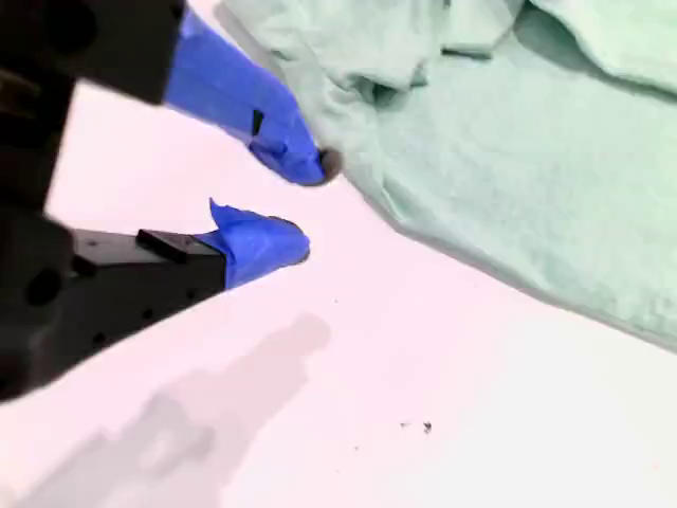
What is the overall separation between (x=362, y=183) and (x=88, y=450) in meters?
0.150

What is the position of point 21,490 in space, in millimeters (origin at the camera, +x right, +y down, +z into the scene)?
(-115, 92, 158)

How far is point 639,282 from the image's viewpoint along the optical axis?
0.537 ft

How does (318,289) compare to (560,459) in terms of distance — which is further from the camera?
(318,289)

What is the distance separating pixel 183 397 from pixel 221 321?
1.26 inches

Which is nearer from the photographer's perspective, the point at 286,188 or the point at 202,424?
the point at 202,424

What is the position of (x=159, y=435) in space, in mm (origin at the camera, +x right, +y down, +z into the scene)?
(-70, 73, 161)

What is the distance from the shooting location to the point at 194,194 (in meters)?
0.218

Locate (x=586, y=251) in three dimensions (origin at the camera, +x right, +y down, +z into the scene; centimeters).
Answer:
(8.4, 0.3, 17.3)

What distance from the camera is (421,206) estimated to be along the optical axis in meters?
0.193

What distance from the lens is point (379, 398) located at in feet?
0.514

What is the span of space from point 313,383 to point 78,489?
8.5cm

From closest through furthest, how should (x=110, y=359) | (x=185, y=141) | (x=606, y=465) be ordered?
1. (x=606, y=465)
2. (x=110, y=359)
3. (x=185, y=141)

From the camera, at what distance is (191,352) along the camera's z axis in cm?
17.5

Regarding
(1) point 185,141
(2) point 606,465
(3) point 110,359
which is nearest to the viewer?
(2) point 606,465

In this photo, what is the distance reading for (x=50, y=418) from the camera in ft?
0.558

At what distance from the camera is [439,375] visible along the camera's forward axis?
0.158 m

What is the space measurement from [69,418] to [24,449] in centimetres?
1.7

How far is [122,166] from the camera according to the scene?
235 mm

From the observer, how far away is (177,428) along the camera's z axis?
16.1 centimetres

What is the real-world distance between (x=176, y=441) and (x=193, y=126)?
170 millimetres

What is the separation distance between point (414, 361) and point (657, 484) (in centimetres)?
7.8

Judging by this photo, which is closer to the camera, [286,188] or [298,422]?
[298,422]
